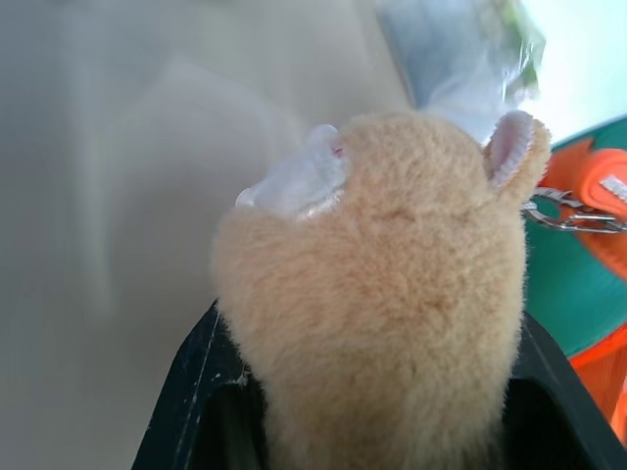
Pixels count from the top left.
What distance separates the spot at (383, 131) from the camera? ~6.9 cm
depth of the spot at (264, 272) ~6.2 cm
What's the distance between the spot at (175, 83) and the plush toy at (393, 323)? ~13.3 cm
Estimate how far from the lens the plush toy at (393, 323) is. ~5.7 cm
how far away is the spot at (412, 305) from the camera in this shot ~5.8 cm
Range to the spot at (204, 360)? ~6.4 cm
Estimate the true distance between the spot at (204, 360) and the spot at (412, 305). ~3.5 cm
